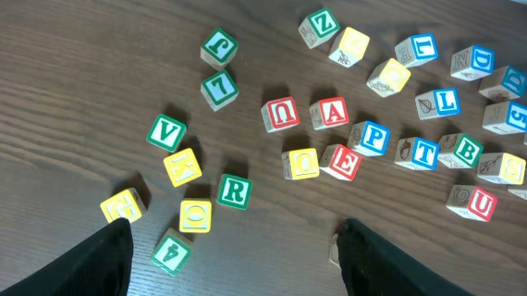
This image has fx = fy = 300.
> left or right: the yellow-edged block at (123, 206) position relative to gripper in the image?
left
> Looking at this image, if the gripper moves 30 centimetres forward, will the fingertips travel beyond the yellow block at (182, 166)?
yes
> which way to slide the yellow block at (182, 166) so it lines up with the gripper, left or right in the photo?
right
